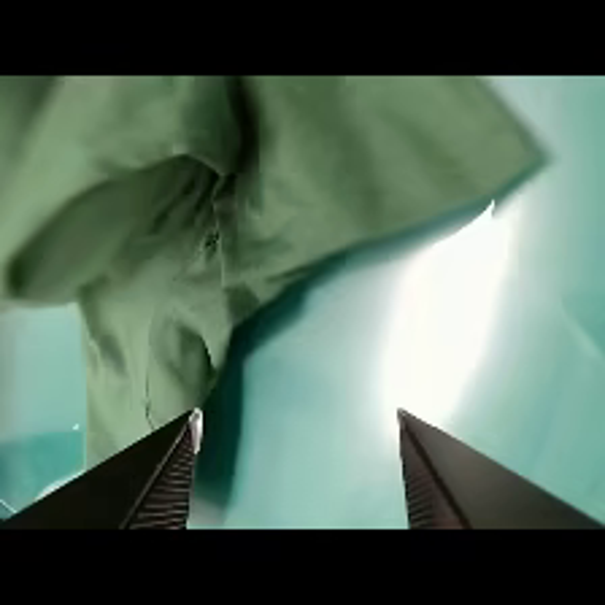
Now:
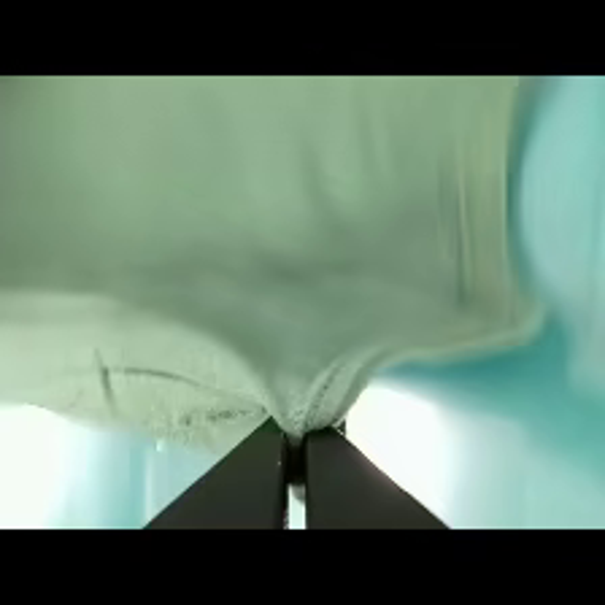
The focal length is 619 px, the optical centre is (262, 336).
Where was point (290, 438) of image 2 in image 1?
on the gripper
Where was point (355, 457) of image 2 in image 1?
on the gripper
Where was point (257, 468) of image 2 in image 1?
on the gripper
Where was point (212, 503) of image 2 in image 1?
on the gripper
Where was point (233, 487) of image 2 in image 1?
on the gripper
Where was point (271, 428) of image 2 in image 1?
on the gripper
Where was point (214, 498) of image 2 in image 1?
on the gripper
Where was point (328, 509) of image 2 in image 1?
on the gripper
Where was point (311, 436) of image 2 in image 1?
on the gripper
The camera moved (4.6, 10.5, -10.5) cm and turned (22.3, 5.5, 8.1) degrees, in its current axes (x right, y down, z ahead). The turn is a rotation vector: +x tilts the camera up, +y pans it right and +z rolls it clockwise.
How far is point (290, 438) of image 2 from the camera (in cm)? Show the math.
In image 1: it moves with the camera, so can't triangulate
Depth by eye ≈ 15.1 cm
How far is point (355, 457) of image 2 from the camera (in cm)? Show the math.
In image 1: it moves with the camera, so can't triangulate
Depth by eye ≈ 13.2 cm
